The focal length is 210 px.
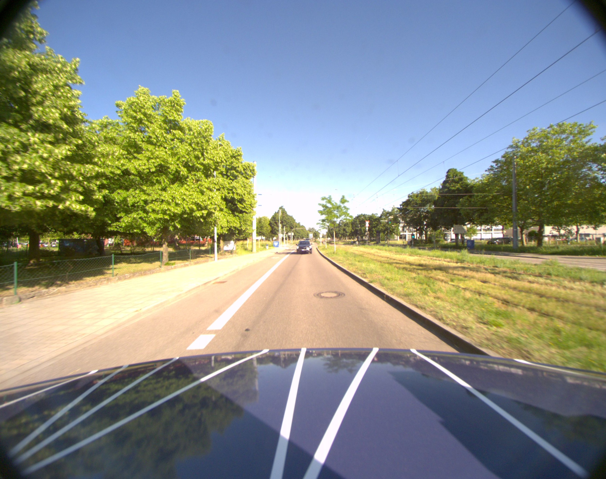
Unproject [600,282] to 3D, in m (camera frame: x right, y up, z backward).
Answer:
(10.68, -1.48, -7.68)

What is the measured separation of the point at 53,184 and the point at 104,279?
15.9 ft

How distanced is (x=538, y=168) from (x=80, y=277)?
41.7m

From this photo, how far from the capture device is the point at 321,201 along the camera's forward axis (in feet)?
66.9

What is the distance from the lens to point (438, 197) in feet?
140

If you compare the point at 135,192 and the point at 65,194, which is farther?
the point at 135,192

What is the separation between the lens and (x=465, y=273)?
402 inches

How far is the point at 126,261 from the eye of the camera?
15.3m

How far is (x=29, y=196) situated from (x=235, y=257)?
52.1 ft

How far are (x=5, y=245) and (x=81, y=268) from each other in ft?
51.2

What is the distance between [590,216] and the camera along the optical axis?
864 inches

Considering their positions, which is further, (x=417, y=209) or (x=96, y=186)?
(x=417, y=209)

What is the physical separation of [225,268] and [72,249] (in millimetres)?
15848

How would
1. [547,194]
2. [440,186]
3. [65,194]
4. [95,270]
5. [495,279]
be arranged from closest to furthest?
[65,194] < [495,279] < [95,270] < [547,194] < [440,186]

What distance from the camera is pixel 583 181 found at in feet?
74.8

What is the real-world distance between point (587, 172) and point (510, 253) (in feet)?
39.8

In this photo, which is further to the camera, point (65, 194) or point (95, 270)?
point (95, 270)

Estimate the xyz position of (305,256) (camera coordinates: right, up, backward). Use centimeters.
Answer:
(14, -163, -2373)

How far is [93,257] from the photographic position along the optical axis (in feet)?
57.8

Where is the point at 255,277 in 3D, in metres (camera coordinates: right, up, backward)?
(-2.31, -1.69, -10.12)

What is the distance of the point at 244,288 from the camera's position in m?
7.72

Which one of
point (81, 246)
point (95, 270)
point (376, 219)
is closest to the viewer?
point (95, 270)

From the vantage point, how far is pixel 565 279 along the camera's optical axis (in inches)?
339
